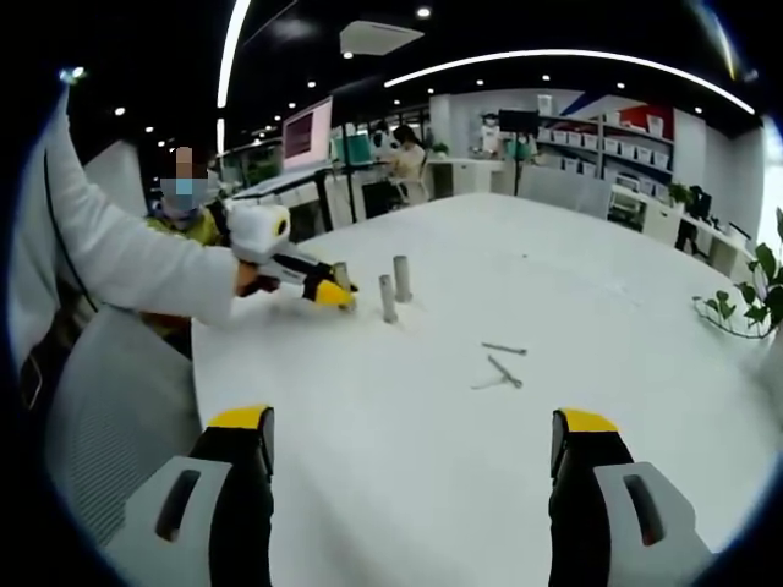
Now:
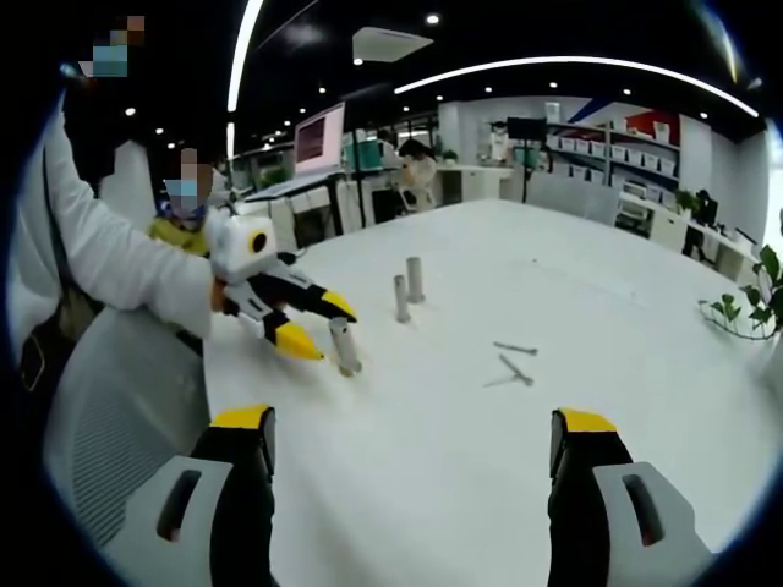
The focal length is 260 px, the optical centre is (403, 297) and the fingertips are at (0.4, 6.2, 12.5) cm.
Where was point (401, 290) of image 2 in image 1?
[388, 289]
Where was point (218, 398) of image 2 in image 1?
[208, 400]
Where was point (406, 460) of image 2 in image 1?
[397, 463]
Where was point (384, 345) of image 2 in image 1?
[373, 345]
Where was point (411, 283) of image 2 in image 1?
[398, 282]
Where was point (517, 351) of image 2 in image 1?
[506, 352]
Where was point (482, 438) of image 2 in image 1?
[471, 442]
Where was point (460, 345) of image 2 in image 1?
[448, 345]
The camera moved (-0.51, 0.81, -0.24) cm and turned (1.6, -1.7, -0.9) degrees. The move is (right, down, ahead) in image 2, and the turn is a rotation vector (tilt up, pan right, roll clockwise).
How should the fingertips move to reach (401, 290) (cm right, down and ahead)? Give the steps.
Same point in image 1: (388, 289)
Lens distortion: small
Without the rotation = (388, 289) rotated by (-1.6, 1.7, 0.9) degrees = (396, 296)
Parallax in y = 296 - 290 = 6 px, too small to triangulate
Depth ≈ 31.6 cm
Right of the camera = (x - centre x) × depth / focal length = (401 - 403) × 31.6 / 260 = -0.2 cm
Down from the camera = (y - centre y) × depth / focal length = (290 - 297) × 31.6 / 260 = -0.9 cm
From the fingertips = (right, down, depth) - fingertips = (-0.2, -0.9, 31.6) - (0.4, 6.2, 12.5) = (-0.6, -7.1, 19.1) cm
Is that point where the fingertips would close? no
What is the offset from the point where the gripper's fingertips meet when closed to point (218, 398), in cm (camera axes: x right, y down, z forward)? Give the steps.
Same point in image 1: (208, 400)
Lens distortion: too large to triangulate
Depth ≈ 22.9 cm
Right of the camera ≈ -21.6 cm
Down from the camera ≈ 11.7 cm
From the fingertips = (right, down, depth) - fingertips = (-21.6, 11.7, 22.9) - (0.4, 6.2, 12.5) = (-22.0, 5.5, 10.4) cm
Is that point where the fingertips would close? no
